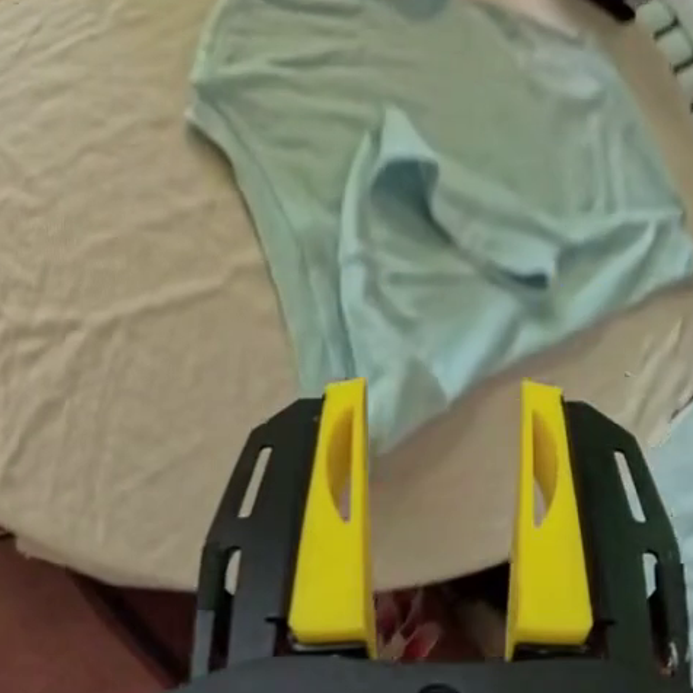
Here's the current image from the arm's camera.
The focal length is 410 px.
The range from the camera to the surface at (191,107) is 21.0 cm.
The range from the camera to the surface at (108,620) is 21.9 cm.
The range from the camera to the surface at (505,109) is 30.8 cm.
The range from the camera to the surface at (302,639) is 5.9 cm.
